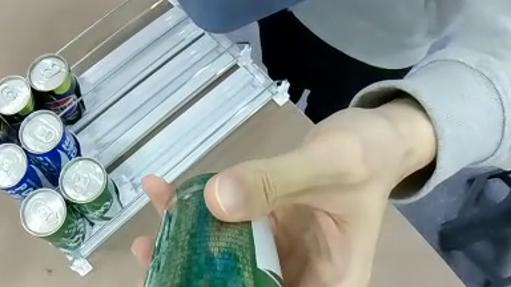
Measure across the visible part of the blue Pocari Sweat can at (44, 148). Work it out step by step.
Real span ≈ 5.4 cm
Endpoints: (31, 160), (67, 128)
Apparent span = √((67 − 31)² + (160 − 128)²) = 48 px
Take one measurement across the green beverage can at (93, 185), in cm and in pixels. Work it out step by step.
Real span ≈ 4.9 cm
Endpoints: (74, 205), (107, 172)
Apparent span = √((107 − 74)² + (205 − 172)²) = 47 px
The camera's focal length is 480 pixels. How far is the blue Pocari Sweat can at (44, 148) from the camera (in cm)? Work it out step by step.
Distance = focal length × real span / apparent span = 480 × 5.4 / 48 = 54.0 cm
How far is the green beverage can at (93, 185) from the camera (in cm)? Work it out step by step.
Distance = focal length × real span / apparent span = 480 × 4.9 / 47 = 50.0 cm
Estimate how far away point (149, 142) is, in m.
0.649
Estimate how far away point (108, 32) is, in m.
0.696
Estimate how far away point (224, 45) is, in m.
0.684
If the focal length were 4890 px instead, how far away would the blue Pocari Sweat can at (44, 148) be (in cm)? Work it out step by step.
Distance = focal length × real span / apparent span = 4890 × 5.4 / 48 = 550.1 cm
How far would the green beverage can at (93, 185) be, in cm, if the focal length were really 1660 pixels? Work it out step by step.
Distance = focal length × real span / apparent span = 1660 × 4.9 / 47 = 173.1 cm
